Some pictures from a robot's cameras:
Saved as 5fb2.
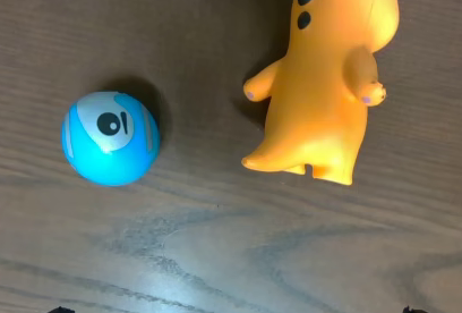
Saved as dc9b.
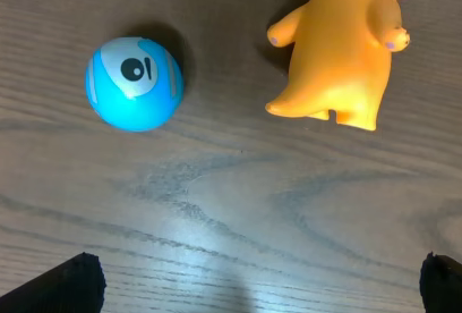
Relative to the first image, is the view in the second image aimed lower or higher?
Lower

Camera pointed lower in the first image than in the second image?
No

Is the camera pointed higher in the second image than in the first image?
No

